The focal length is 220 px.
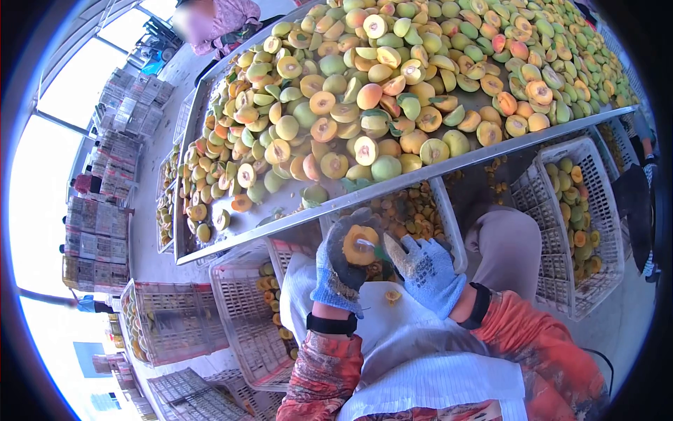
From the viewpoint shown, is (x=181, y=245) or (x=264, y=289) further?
(x=264, y=289)

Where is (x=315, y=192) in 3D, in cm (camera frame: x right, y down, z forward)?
(-5.3, -5.1, 46.9)

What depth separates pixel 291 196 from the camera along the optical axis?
0.525 metres

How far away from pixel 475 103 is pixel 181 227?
1.046 metres

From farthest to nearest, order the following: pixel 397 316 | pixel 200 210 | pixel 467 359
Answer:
pixel 200 210 → pixel 397 316 → pixel 467 359

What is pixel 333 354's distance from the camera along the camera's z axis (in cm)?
25.0

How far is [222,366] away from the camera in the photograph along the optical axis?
1071 mm

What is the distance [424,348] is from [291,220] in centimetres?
36.5

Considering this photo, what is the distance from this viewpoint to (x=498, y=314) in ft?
0.664

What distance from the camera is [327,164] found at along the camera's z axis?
454mm

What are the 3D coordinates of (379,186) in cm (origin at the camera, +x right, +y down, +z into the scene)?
(7.5, -5.4, 39.6)

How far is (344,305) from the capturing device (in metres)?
0.267

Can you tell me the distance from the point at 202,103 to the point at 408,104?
1132mm

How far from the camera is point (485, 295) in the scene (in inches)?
8.91

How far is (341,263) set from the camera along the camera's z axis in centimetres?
28.5

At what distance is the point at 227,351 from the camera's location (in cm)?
107.6

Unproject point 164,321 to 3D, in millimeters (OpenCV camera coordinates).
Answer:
(-679, 412, 553)

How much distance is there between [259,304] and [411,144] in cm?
88.6

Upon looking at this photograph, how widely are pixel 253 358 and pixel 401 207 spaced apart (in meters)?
0.807

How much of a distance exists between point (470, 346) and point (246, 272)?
2.991 feet

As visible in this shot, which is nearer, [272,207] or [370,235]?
[370,235]

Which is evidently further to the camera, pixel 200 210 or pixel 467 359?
pixel 200 210

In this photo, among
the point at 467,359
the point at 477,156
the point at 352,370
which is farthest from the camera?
the point at 477,156
